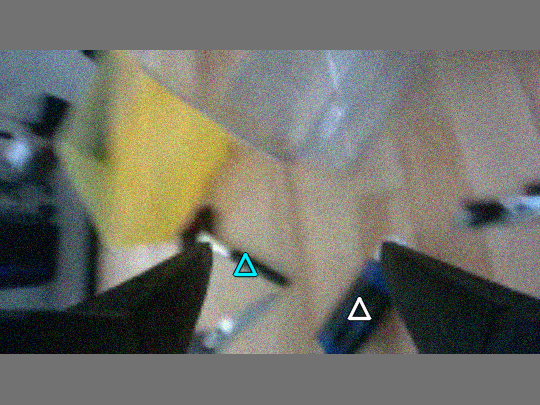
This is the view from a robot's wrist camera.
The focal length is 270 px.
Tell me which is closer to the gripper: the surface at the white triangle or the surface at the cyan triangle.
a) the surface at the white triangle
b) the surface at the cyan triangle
a) the surface at the white triangle
